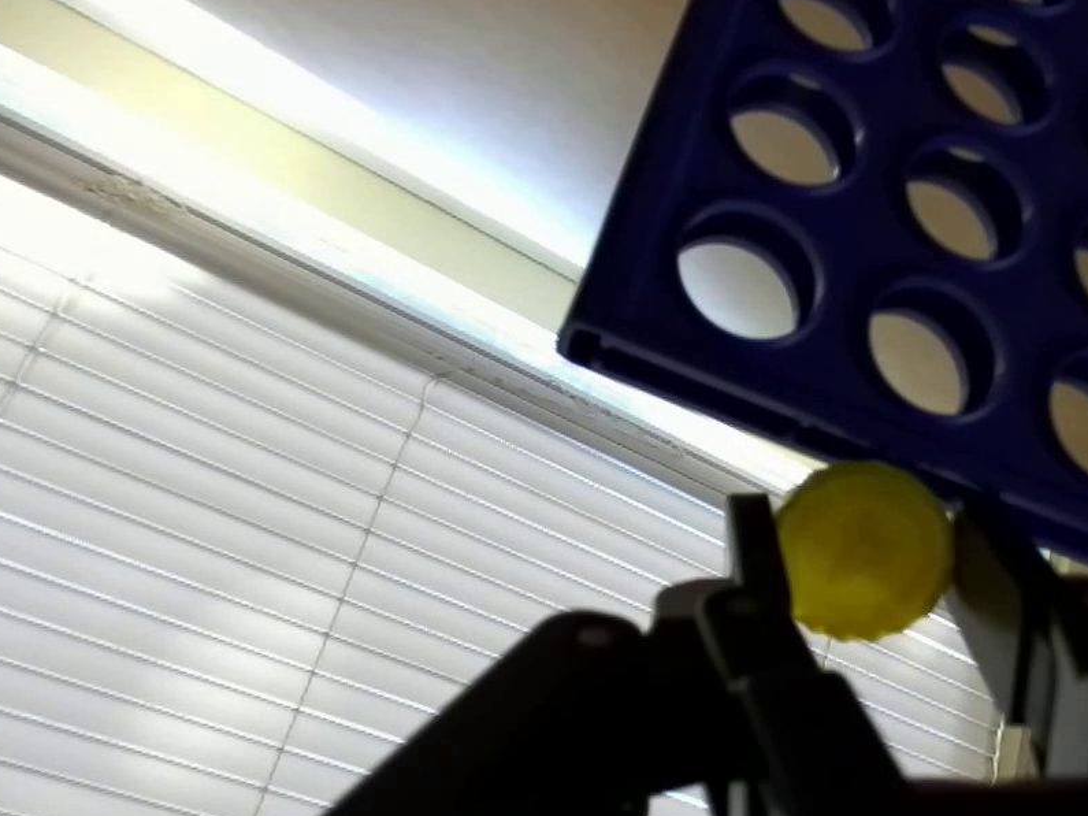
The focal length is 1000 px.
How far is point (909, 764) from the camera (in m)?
0.73
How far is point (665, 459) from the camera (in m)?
0.68
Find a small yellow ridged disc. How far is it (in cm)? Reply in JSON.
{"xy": [861, 518], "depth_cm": 15.3}
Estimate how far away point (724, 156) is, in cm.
16.4
